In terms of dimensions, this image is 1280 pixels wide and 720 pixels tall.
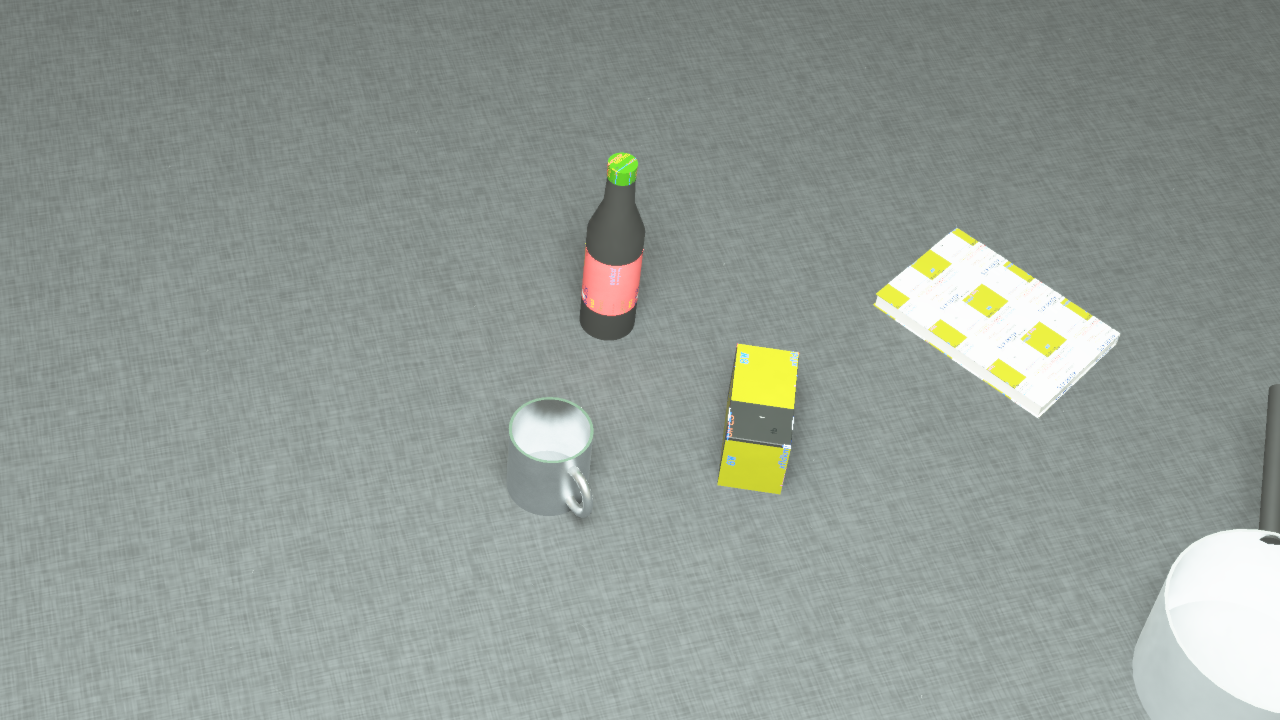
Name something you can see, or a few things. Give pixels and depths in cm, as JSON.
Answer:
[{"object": "book", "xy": [997, 321], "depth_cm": 202.6}, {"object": "box", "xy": [759, 419], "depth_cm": 182.8}]

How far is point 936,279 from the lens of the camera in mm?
2061

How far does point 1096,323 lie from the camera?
203.7 centimetres

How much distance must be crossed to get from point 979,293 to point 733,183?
318 millimetres

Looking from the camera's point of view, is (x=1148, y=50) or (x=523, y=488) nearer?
(x=523, y=488)

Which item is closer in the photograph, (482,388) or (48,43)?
(482,388)

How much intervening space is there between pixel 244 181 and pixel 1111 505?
101.6 centimetres

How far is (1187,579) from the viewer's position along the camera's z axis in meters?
1.777

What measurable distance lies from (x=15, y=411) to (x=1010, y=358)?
103.5 centimetres

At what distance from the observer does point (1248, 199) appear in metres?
2.219

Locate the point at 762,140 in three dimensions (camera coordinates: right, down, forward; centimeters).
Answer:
(14.7, -26.3, 221.8)

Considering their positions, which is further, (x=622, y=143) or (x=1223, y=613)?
(x=622, y=143)

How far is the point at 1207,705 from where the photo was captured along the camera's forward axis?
1648 millimetres

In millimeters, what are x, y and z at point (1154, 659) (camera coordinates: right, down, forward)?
(473, 275, 1701)

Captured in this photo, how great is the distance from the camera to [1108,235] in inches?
84.96

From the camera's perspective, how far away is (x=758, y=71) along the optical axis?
2302mm

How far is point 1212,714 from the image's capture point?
1.651 m

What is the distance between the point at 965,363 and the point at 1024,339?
0.072 meters
